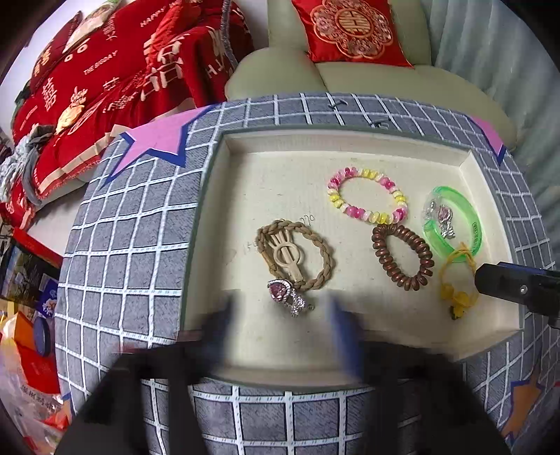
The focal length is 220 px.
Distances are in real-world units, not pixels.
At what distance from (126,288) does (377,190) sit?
0.261m

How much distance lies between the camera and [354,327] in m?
0.085

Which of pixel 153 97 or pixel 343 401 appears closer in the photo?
pixel 343 401

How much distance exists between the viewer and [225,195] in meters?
0.192

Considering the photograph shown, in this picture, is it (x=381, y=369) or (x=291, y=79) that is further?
(x=291, y=79)

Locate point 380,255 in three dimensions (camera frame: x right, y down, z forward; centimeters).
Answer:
(7.3, 1.2, 15.1)

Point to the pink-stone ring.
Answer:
(285, 296)

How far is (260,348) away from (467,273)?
0.195 metres

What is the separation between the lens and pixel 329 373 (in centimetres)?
13.1

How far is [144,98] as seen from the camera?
0.493 metres

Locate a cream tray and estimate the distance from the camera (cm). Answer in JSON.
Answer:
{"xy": [244, 182], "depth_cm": 20.0}

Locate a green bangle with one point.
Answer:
[473, 222]

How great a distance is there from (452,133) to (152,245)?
1.401ft

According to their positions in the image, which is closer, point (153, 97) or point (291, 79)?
point (291, 79)

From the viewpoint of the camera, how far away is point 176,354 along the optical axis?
0.068 meters

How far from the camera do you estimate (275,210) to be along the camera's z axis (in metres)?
0.184

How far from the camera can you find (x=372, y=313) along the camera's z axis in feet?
0.474

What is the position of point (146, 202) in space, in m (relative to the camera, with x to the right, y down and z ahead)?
(-0.155, -0.043, 0.208)

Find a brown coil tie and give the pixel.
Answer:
(402, 259)

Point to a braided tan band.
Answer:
(320, 259)

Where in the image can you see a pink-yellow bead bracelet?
[368,199]

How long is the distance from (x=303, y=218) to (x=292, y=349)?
0.342 ft

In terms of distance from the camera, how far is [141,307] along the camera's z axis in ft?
0.525
